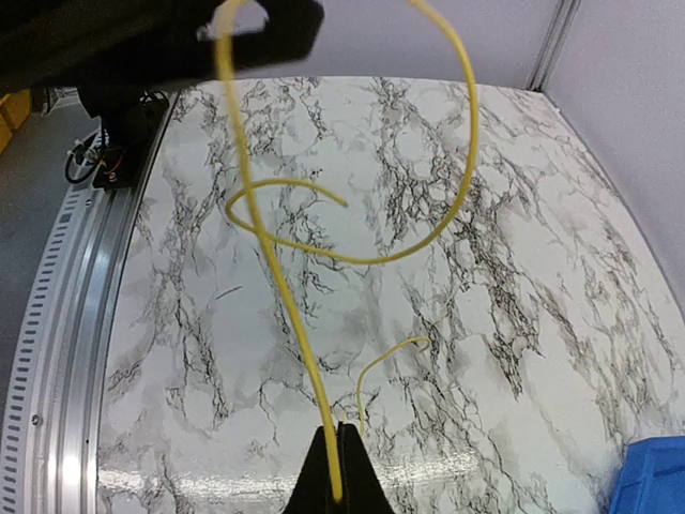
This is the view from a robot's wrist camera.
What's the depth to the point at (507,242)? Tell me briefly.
0.401 m, roughly.

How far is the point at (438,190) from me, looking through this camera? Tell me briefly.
Maybe 0.442 m.

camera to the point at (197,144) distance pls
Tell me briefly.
0.473 m or so.

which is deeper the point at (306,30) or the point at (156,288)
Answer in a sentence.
The point at (156,288) is the farther one.

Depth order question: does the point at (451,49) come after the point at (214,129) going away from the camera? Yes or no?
yes

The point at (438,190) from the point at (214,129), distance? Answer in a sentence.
I'd say 0.322 m.

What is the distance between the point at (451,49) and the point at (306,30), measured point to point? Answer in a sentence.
I get 0.676 m.

